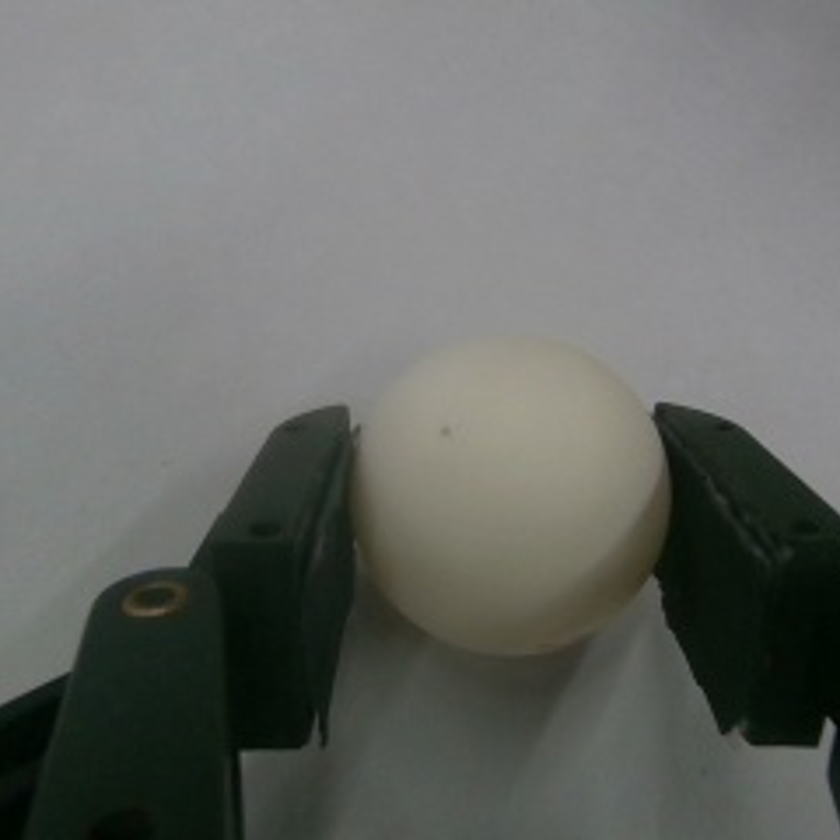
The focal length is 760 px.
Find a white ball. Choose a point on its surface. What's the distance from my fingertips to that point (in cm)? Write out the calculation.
Where the fingertips would meet: at (492, 470), depth ≈ 11.4 cm
White ball: at (512, 470), depth ≈ 7.1 cm
Forward = object depth - fingertip depth = 7.1 - 11.4 = -4.3 cm
Right of the fingertips ≈ -0.2 cm
Down from the fingertips ≈ -0.3 cm
Total distance = sqrt(forward^2 + right^2 + down^2) = sqrt((-4.3)^2 + (-0.2)^2 + (-0.3)^2) = 4.3 cm
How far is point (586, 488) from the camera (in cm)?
7.3
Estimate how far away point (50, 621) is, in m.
0.103
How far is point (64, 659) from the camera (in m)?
0.100
